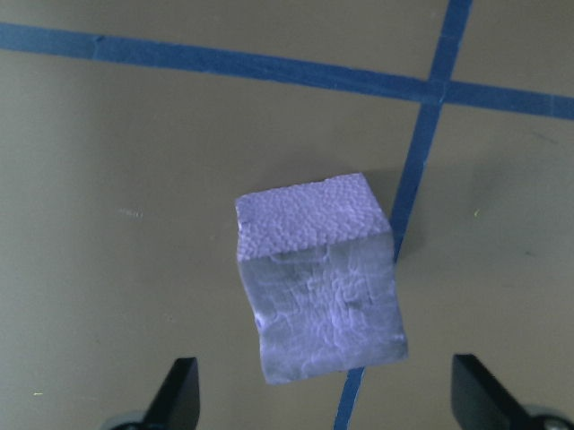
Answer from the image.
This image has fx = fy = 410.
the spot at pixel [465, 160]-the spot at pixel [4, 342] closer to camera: the spot at pixel [465, 160]
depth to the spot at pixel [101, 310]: 22.0 centimeters
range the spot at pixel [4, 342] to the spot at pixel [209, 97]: 17.9 centimeters
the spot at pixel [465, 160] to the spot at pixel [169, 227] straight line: 14.4 centimeters
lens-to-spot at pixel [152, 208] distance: 19.6 centimeters
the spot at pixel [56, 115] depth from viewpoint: 17.5 centimeters
